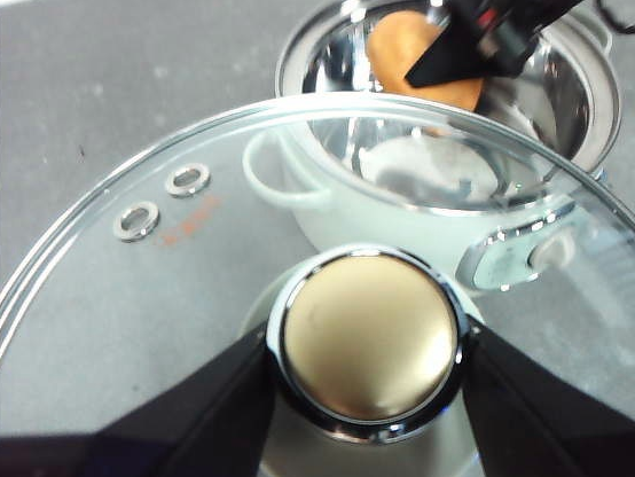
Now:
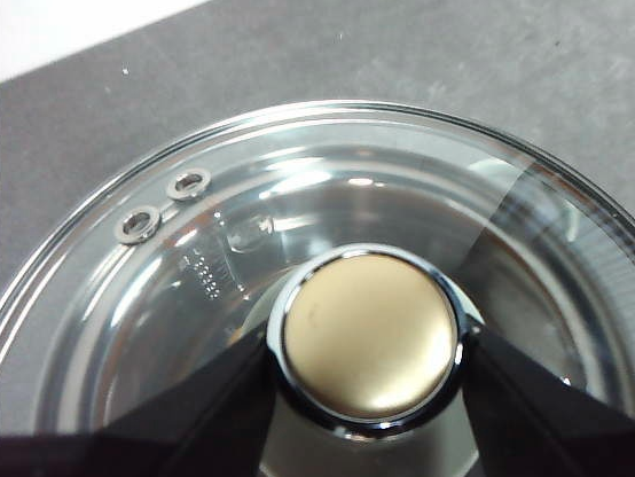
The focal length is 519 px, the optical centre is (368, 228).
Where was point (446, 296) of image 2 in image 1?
moved
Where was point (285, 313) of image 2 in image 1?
moved
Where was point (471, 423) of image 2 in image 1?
on the gripper
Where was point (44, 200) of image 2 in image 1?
[238, 30]
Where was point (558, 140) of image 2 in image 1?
[624, 49]
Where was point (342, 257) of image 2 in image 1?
moved
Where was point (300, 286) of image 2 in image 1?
moved
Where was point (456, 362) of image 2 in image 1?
moved
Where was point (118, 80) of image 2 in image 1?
out of view
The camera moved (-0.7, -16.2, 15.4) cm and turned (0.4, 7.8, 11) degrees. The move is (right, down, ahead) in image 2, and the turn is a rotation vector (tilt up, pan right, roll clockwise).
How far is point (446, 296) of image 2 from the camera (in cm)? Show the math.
In image 1: it moved, so can't triangulate
Depth by eye ~ 11.5 cm
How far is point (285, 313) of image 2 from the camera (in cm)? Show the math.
In image 1: it moved, so can't triangulate
Depth by eye ~ 11.2 cm
